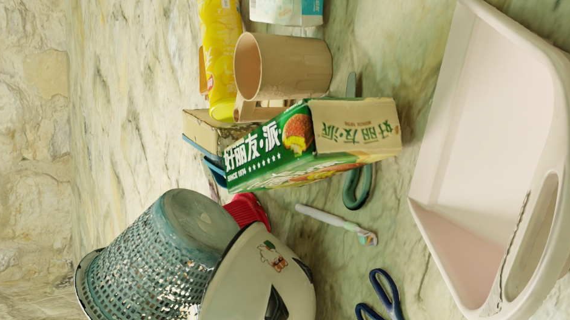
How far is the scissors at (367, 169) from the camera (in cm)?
71.4
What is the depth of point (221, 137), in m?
0.93
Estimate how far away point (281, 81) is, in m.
0.69
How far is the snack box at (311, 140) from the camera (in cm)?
65.8
